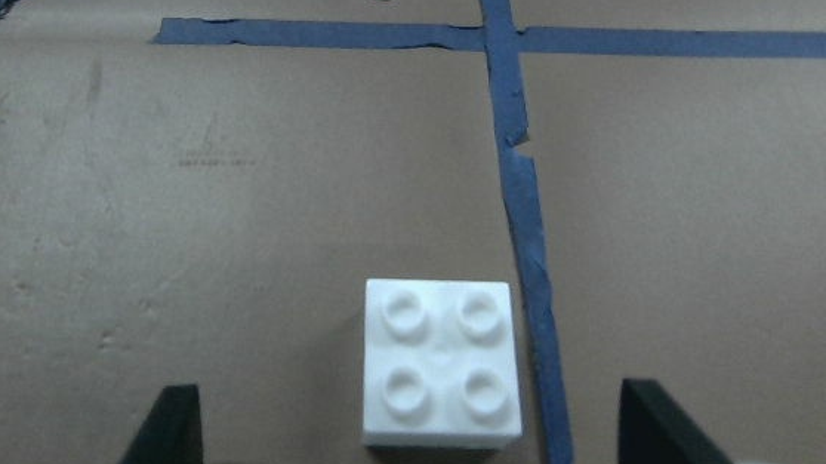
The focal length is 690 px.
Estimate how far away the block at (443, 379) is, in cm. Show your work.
True size ≈ 3.3 cm
Edge pixels: (441, 447), (446, 282)
Apparent size = √((446 - 441)² + (447 - 282)²) = 165 px
Depth = focal length × true size / apparent size = 690 × 3.3 / 165 = 13.8 cm
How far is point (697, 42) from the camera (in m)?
0.21
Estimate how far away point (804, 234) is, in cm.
18.2
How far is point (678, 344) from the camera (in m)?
0.17
